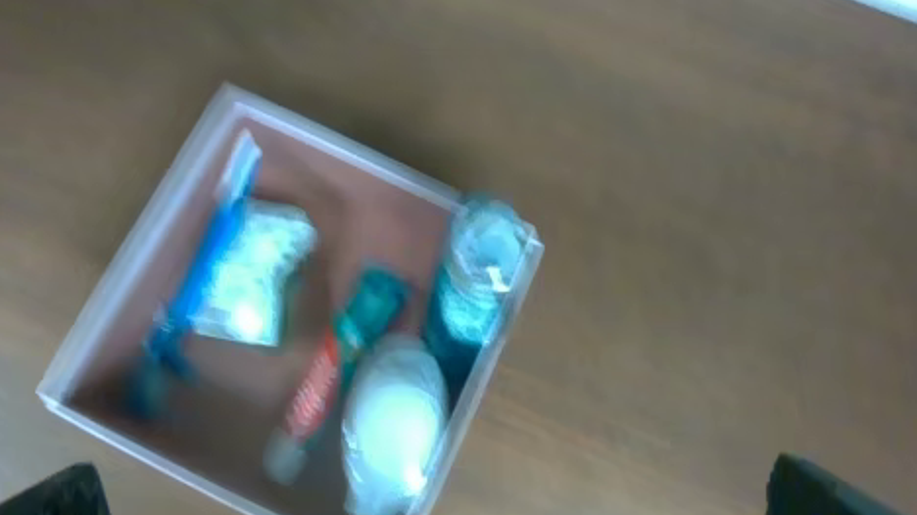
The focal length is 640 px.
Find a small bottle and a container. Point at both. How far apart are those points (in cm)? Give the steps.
Small bottle: at (479, 269), depth ≈ 25.4 cm
Container: at (377, 208), depth ≈ 41.9 cm
Offset across the image ≈ 6.4 cm
Depth offset = 41.9 - 25.4 = 16.5 cm
Straight-line distance = sqrt(offset across the image^2 + depth offset^2) = sqrt(6.4^2 + 16.5^2) = 17.7 cm
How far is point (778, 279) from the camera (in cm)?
45.0
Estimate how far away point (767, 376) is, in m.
0.43
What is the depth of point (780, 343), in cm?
43.8
